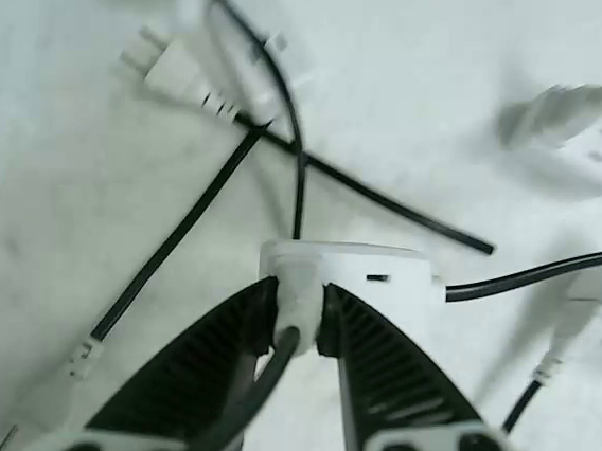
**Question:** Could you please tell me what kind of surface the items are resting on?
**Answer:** A flat, whitish surface

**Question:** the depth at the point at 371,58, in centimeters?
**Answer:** 21.0 cm.

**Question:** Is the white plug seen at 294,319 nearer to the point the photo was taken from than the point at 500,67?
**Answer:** Yes.

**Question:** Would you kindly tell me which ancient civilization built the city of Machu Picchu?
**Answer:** Machu Picchu was built by the Inca civilization.

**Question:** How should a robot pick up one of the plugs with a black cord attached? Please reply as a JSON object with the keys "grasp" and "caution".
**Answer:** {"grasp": "Close the fingers around the plug's solid body", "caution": "Avoid pulling on the cord or bending the prongs"}

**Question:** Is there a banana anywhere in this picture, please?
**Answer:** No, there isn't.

